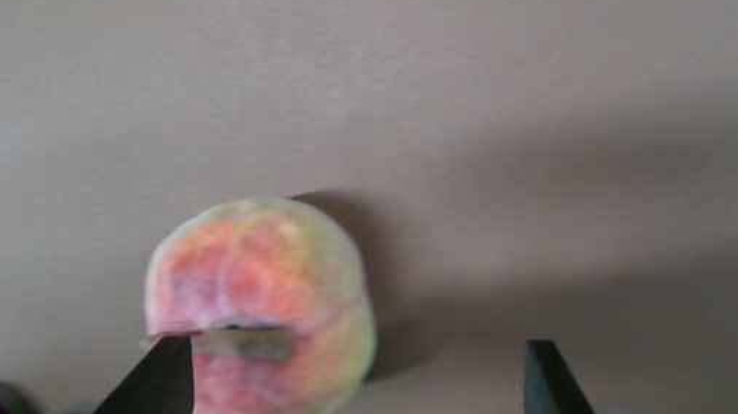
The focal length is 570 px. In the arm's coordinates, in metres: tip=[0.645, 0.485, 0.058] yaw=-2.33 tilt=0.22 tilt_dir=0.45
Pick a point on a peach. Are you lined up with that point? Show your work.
Peach: pixel (258, 277)
Spot straight below the gripper: (402, 292)
Error right in the image ≈ -0.029 m
Error up in the image ≈ 0.022 m
Image right, in the arm's axes = (cos(yaw), sin(yaw)) = (cos(-2.33), sin(-2.33)) = (-0.688, -0.725)
Image up, in the arm's axes = (-sin(yaw), cos(yaw)) = (0.725, -0.688)
Move = error right · image right + error up · image up = -0.029 · (-0.688, -0.725) + 0.022 · (0.725, -0.688) = (0.036, 0.006) m
Goal = tip + move = (0.645, 0.485) + (0.036, 0.006) = (0.681, 0.491) m
Distance to move = √(0.036² + 0.006²) = 0.036 m
Lined up (within 0.02 m)? 0.036 ≥ 0.02, so no
